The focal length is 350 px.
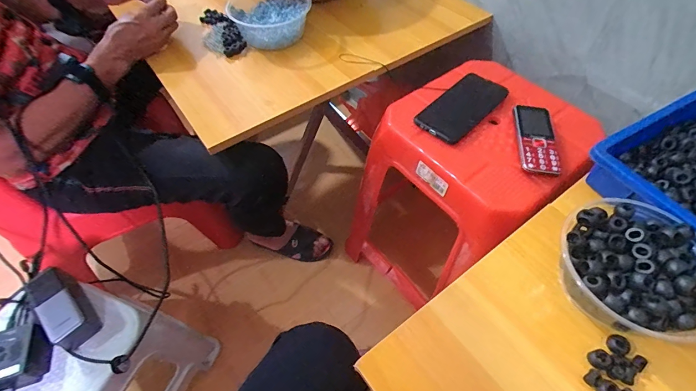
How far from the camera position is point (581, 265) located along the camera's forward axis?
321 mm

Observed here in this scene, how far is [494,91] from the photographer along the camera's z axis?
1.913ft

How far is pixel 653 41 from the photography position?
20.07 inches

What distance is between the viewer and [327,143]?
4.140 ft

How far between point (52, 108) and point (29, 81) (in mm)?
54

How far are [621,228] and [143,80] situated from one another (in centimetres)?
80.5

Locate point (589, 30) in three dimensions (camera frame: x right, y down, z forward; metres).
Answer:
(0.392, -0.267, 0.570)

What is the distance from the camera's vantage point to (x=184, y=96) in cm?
70.4

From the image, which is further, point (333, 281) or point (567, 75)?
point (333, 281)

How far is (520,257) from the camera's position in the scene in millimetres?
379

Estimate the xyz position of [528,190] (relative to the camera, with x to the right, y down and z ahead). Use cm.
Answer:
(24.7, -0.7, 48.1)

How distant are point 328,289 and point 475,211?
0.501 meters

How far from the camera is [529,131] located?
0.516 metres

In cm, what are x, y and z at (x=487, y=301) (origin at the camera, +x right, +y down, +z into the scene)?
(14.1, 10.8, 35.6)

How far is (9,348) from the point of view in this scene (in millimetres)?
526

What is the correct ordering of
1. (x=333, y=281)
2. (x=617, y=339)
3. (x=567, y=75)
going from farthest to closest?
(x=333, y=281), (x=567, y=75), (x=617, y=339)

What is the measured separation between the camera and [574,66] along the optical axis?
61.4 cm

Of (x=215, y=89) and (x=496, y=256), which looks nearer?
(x=496, y=256)

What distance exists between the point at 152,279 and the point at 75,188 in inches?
15.15

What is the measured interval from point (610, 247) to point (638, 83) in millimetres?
373

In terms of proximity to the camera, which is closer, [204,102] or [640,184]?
[640,184]

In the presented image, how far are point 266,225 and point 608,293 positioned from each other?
2.712 feet

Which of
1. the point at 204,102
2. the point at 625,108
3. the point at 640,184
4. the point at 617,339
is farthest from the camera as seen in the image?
the point at 204,102
